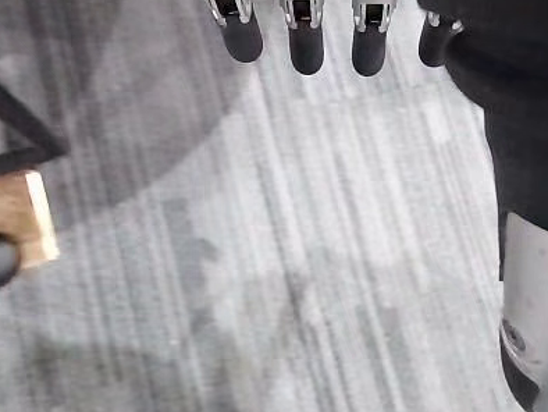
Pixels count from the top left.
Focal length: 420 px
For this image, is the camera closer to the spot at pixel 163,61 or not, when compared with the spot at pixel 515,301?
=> no
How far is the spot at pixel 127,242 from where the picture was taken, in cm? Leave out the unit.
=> 57.7
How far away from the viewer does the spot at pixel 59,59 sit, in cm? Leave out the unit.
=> 57.9
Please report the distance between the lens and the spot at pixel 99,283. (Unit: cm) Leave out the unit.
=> 57.1
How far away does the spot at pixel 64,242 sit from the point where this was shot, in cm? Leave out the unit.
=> 57.1
